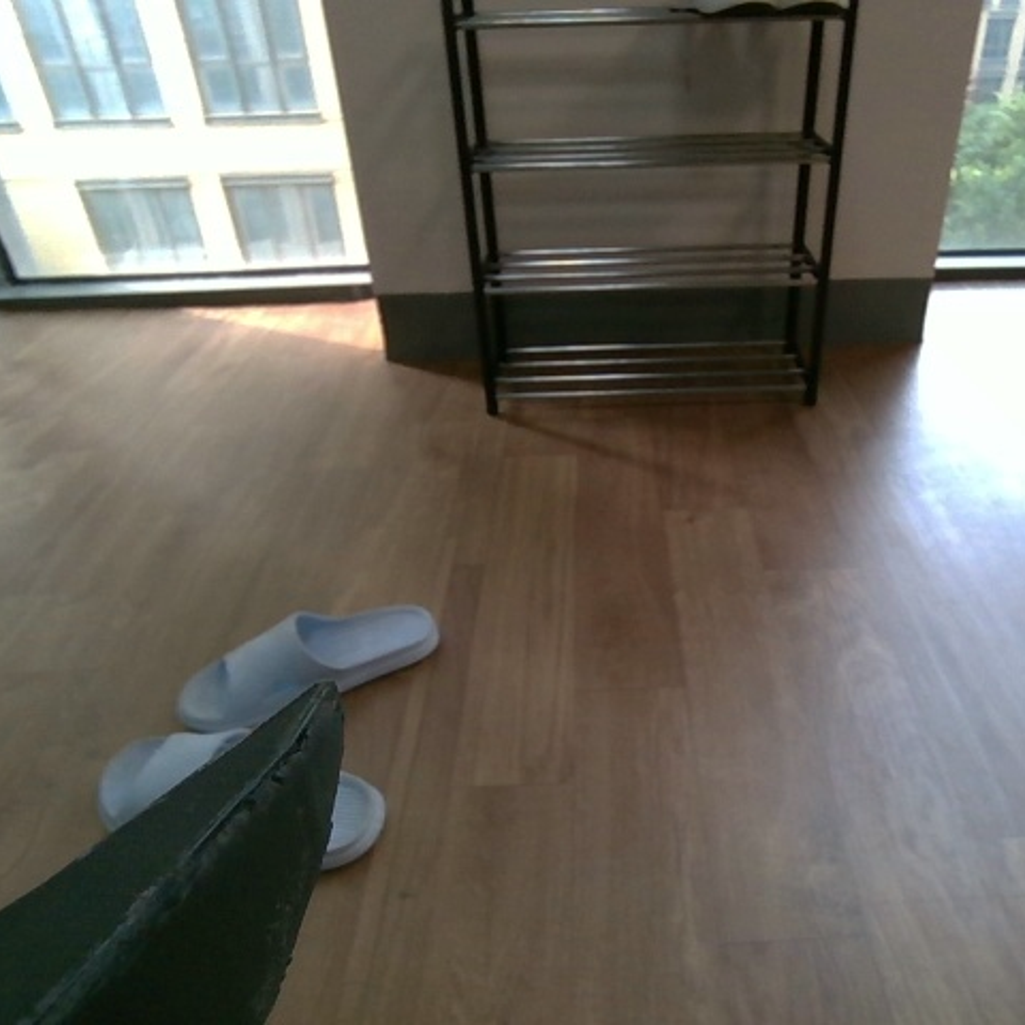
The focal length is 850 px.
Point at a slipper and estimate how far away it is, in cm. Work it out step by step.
Position in the image: (308, 650)
Edges: (177, 705), (425, 613)
Apparent size = √((425 − 177)² + (705 − 613)²) = 265 px
Physical size ≈ 23.5 cm
Distance from the camera = focal length × physical size ÷ apparent size = 850 × 23.5 ÷ 265 = 75.4 cm
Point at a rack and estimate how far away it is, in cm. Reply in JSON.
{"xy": [791, 265], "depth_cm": 135.5}
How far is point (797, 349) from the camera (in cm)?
143.9
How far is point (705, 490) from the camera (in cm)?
113.0
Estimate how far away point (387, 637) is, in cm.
81.9
